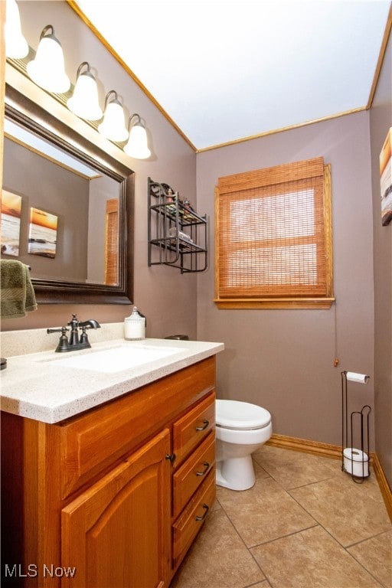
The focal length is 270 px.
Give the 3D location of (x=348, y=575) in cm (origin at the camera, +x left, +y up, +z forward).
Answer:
(-62, -115, 110)

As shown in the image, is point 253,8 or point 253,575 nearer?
point 253,575

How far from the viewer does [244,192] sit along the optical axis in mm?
2312

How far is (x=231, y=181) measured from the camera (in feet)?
7.74

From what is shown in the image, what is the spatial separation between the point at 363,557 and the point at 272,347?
1243 mm

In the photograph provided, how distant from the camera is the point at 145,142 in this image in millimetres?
1607

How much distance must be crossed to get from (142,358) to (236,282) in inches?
51.1

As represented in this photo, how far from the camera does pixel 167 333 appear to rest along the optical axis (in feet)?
6.61

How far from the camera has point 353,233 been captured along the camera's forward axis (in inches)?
77.9

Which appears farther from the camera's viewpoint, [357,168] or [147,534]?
[357,168]

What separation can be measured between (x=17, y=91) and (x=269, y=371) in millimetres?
2223

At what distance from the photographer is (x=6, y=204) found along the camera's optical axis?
3.33 ft

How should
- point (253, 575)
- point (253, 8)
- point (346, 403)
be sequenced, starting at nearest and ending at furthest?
point (253, 575)
point (253, 8)
point (346, 403)

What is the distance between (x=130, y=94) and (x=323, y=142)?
1.45 metres

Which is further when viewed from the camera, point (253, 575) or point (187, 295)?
point (187, 295)

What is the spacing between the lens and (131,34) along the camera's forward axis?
1.44 metres

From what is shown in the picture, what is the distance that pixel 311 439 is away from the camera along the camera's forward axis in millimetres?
2041

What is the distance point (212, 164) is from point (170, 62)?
942 mm

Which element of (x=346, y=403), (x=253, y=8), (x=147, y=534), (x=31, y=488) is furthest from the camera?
(x=346, y=403)

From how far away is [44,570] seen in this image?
548 millimetres

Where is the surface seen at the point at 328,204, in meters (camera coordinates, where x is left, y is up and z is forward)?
(-1.00, 0.68, 2.04)

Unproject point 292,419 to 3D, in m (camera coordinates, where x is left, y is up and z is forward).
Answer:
(-0.75, -0.97, 2.10)

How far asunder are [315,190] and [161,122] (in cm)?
126
